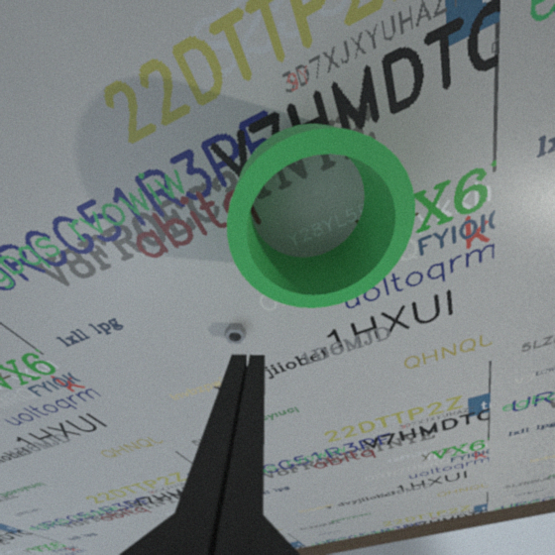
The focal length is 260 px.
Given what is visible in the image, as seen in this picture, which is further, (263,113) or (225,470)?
(263,113)

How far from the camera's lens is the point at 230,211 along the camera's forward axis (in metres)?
0.13

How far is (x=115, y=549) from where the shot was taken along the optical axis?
20.90 inches

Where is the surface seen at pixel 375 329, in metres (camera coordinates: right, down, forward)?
(0.089, 0.047, 0.239)

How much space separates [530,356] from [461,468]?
0.25m

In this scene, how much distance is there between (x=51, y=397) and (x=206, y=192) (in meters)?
0.28

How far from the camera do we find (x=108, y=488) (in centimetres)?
38.3

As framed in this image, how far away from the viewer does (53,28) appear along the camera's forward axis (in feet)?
0.41

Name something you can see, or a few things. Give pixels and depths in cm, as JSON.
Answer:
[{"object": "nut", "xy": [235, 337], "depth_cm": 23.0}]

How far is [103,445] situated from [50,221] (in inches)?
11.44

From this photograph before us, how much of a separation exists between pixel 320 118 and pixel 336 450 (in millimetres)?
389

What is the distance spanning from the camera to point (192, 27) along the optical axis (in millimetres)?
126

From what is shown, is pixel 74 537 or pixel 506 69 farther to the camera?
pixel 74 537

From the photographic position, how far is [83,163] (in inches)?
6.10

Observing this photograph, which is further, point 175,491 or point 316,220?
point 175,491

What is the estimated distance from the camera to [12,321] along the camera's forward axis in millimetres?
214

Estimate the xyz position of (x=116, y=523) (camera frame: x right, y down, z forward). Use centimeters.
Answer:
(-28.1, 42.9, 45.8)

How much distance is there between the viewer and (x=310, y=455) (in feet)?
1.18
